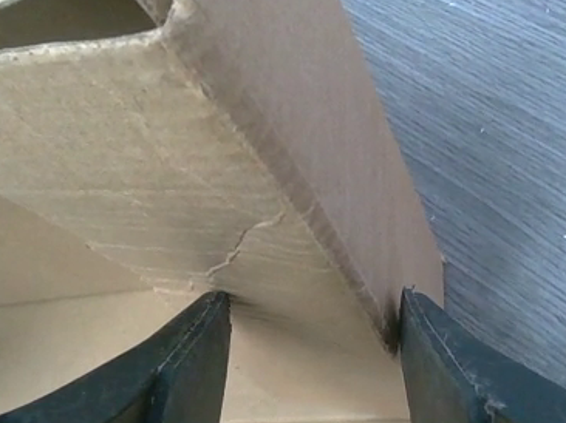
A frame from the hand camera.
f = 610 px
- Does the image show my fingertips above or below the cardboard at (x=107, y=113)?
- below
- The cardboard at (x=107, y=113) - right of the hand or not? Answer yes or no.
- no
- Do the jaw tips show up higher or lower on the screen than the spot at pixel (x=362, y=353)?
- higher
